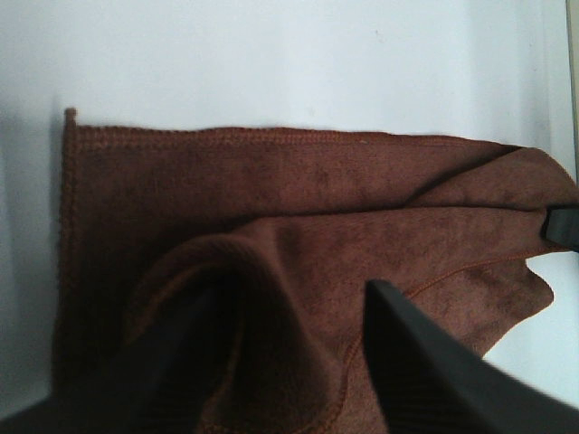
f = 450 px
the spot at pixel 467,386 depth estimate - 0.071 metres
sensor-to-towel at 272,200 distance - 0.160 metres
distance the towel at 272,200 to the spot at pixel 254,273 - 0.050 metres
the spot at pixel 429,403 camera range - 0.077 metres
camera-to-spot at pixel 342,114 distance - 0.193 metres
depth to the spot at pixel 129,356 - 0.082 metres
